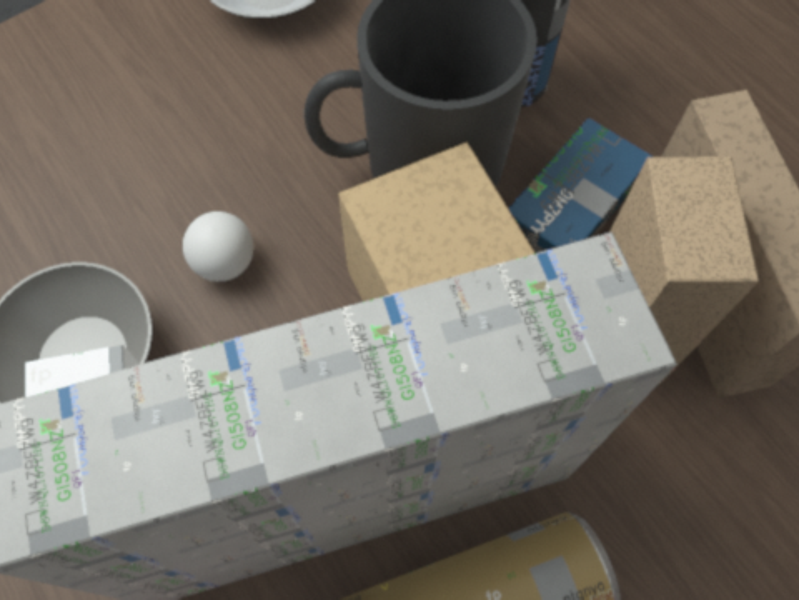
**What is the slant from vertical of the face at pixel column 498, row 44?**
2°

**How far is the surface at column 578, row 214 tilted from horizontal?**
0°

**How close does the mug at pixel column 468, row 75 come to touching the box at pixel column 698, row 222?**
3.2 inches

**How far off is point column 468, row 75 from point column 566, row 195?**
4.0 inches

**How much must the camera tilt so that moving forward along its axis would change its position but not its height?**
65°

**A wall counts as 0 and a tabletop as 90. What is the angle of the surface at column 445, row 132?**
1°

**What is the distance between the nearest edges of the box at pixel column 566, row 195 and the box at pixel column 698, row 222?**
0.5 inches

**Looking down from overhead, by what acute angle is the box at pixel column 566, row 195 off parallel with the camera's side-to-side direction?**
51°

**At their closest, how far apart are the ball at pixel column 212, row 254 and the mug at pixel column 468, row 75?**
2.6 inches

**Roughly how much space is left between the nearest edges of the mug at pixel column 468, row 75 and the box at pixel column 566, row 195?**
0.8 inches

